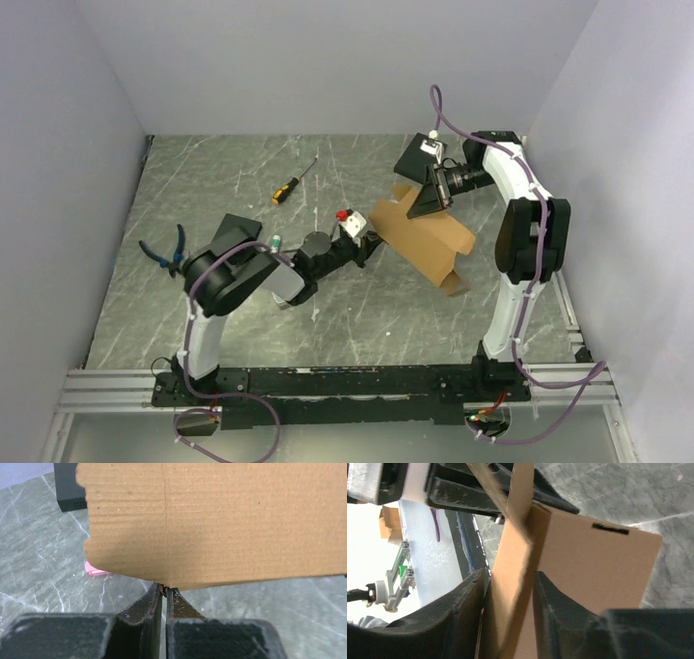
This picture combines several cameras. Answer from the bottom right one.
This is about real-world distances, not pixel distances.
Straight-line distance, the spot at (360, 633) to the spot at (639, 546): 18.9cm.
Along the camera's viewing axis, the spot at (356, 549) is 266.5cm out.
Between the spot at (438, 525) and the spot at (360, 633), the one closer to the camera is the spot at (360, 633).
The distance between the camera and the spot at (500, 530) comes out to 46.6cm.
Measured from the camera, the spot at (503, 476) is 21.1cm away.
The distance between the camera and the spot at (639, 546) comes out to 19.0cm.
Seen from the camera, the spot at (564, 475) lies at a depth of 33.5cm.
